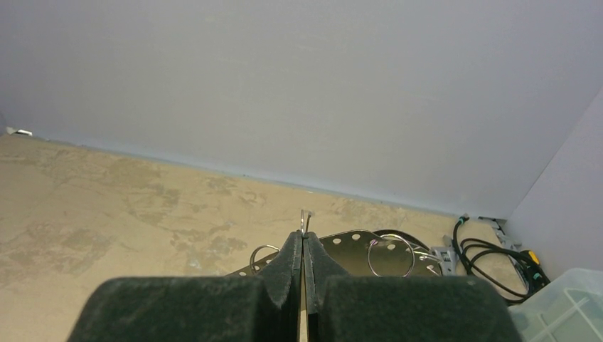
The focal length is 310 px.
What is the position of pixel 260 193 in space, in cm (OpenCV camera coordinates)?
(-9.8, 3.8, 65.2)

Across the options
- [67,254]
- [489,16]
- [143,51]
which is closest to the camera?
[67,254]

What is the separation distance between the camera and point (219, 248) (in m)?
0.518

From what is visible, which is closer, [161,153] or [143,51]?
[143,51]

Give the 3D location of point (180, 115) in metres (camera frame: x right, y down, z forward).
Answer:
(-0.269, -0.126, 0.655)

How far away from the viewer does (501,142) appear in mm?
616

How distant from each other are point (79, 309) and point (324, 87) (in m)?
0.515

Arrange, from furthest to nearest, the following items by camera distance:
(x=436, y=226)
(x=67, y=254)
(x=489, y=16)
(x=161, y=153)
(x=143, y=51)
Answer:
1. (x=161, y=153)
2. (x=436, y=226)
3. (x=143, y=51)
4. (x=489, y=16)
5. (x=67, y=254)

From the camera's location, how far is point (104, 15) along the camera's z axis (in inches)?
22.03

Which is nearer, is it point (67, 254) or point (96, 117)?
point (67, 254)

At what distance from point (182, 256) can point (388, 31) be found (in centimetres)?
50.9

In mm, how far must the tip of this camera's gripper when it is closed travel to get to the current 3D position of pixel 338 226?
470

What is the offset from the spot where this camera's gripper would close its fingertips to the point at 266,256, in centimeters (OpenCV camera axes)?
(-6.7, 11.0, 37.3)

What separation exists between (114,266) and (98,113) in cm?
38.4

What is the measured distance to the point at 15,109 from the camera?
687 mm

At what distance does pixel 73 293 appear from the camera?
1.367ft

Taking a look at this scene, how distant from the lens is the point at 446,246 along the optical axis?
1.983ft

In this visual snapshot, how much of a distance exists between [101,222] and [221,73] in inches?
13.45

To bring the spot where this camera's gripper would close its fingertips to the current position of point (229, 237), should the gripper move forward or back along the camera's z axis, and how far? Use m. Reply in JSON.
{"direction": "forward", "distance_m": 0.391}

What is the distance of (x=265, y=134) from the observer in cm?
65.9

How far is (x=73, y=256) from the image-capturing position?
463mm

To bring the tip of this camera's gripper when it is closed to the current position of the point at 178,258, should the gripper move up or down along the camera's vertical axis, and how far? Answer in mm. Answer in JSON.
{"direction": "down", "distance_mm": 105}

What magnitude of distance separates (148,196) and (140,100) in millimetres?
208

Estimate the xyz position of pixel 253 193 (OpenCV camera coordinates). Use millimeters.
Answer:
(-113, 38, 649)

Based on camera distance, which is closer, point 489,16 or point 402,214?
point 489,16

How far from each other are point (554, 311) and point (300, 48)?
0.515m

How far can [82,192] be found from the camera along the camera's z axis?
57.4cm
